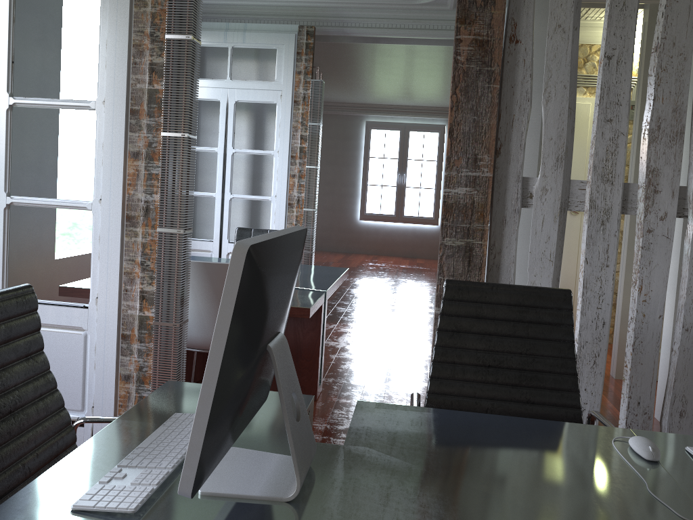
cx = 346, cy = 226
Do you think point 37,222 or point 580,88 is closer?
point 37,222

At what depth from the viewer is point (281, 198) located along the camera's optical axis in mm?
5641

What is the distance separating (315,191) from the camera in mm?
5561

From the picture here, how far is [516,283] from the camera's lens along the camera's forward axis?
8.43 ft

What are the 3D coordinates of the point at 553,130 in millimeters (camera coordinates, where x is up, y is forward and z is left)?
(362, 2259, -782)

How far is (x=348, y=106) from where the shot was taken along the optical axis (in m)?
12.0

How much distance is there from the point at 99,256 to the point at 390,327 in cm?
363

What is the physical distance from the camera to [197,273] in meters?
2.89

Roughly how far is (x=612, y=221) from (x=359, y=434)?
138 cm

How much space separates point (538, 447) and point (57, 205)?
2.18 m

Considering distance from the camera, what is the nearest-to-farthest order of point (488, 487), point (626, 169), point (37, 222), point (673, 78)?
point (488, 487) < point (673, 78) < point (37, 222) < point (626, 169)

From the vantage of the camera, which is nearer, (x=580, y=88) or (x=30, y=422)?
(x=30, y=422)

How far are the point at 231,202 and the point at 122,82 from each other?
358 centimetres

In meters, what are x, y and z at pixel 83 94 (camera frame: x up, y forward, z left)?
(0.57, 2.57, 1.13)

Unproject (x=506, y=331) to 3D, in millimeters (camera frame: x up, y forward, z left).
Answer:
(-346, 1974, -527)

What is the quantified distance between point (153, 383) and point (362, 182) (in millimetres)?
9664

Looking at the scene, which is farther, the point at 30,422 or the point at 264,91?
the point at 264,91

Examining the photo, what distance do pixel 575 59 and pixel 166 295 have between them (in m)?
1.87

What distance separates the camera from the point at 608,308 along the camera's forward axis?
7.44 ft

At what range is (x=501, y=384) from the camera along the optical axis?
6.35ft

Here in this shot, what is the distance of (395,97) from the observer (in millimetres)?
10802

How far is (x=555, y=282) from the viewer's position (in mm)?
2294

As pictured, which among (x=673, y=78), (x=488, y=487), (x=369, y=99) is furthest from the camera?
(x=369, y=99)
